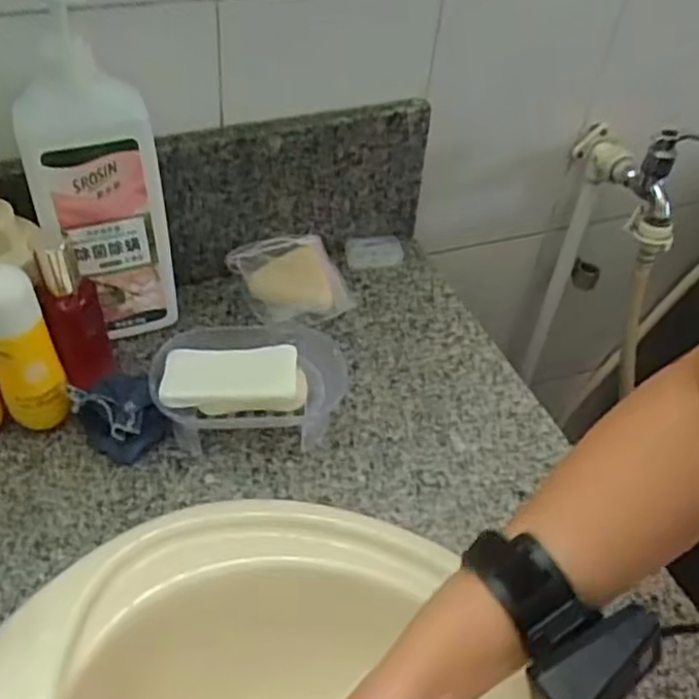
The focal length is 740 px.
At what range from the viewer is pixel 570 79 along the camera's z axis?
876 mm

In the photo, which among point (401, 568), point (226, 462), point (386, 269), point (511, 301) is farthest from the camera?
point (511, 301)

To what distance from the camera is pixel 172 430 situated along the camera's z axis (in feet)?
1.908

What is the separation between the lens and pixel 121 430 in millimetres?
550

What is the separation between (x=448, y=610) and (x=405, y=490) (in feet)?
0.664

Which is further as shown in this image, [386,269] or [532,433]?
[386,269]

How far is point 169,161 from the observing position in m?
0.622

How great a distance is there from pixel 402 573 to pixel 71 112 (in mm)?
392

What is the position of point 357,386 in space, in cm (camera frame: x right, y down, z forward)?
(0.7, 3.2, 64.5)

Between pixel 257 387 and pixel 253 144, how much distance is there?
8.61 inches

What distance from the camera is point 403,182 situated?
2.414 feet

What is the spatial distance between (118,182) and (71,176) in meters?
0.035

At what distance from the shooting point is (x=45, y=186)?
53.9 cm

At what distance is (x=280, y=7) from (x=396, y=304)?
280 mm

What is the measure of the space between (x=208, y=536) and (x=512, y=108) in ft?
2.140

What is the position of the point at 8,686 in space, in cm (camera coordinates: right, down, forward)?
(-21.3, 21.1, 44.3)

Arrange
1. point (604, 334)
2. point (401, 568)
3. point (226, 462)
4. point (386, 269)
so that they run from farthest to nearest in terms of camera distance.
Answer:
point (604, 334) → point (386, 269) → point (226, 462) → point (401, 568)

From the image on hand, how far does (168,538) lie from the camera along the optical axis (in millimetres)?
514

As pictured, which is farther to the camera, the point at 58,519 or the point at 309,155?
the point at 309,155

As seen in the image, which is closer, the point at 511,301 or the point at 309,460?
the point at 309,460

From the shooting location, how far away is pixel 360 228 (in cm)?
74.8

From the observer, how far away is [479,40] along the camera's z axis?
2.491ft

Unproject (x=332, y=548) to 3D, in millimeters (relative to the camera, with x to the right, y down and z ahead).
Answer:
(-12, 144, 524)
